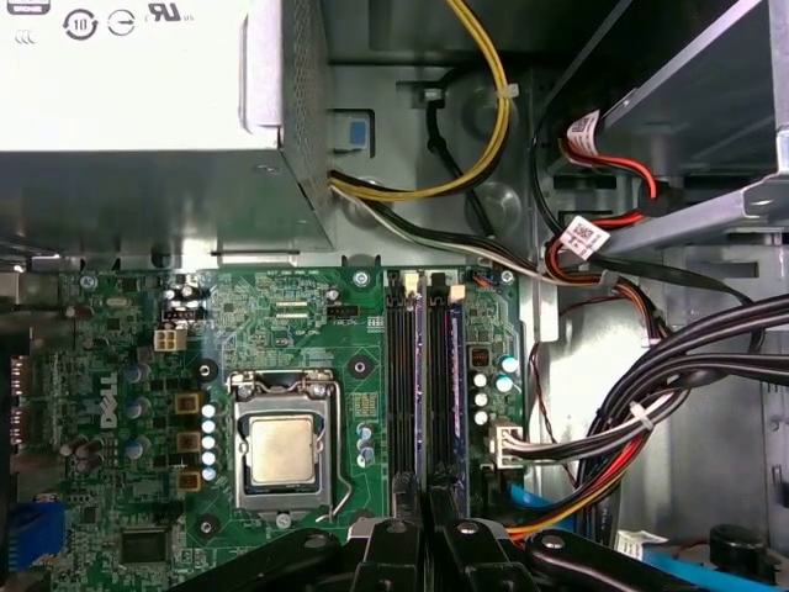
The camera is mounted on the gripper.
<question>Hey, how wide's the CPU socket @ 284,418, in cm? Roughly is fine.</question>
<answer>5</answer>
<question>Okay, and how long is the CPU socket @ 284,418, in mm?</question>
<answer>66</answer>
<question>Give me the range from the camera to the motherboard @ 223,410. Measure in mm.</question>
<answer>236</answer>
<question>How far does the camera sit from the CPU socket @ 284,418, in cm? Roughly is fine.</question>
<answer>23</answer>
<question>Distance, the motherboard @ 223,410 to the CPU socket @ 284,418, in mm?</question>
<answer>30</answer>
